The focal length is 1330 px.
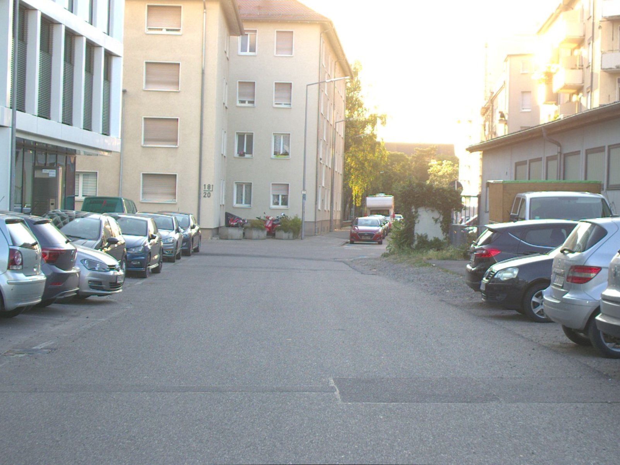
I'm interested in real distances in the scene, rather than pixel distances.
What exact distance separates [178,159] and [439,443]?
57.6 m

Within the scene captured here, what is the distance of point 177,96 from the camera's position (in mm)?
65705

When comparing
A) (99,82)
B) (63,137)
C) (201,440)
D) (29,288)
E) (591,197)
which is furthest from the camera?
(99,82)

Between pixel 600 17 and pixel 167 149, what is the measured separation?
2753 cm

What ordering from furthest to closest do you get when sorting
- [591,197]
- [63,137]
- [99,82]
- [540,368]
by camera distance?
[99,82] → [63,137] → [591,197] → [540,368]

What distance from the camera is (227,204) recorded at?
220ft

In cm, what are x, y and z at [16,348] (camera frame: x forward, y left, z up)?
(1473, 325, -128)

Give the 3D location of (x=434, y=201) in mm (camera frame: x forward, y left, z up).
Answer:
(47759, -4467, 1108)

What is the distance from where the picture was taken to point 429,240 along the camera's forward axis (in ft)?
157

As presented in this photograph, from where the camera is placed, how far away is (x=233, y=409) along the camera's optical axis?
406 inches

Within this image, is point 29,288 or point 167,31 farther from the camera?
point 167,31

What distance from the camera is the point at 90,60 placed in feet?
139

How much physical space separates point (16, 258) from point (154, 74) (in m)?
49.6

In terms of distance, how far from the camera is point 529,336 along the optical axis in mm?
16749

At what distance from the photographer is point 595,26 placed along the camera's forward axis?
78.3 m

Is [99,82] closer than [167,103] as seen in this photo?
Yes

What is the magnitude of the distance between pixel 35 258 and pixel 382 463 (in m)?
9.93

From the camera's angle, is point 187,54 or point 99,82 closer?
point 99,82

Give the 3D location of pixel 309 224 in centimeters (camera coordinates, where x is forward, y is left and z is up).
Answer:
(7373, 2, 41)

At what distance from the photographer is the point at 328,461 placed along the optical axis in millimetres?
8249

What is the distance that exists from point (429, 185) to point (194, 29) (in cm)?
2206

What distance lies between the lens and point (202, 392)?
11323 mm

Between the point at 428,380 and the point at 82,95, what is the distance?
31.4m
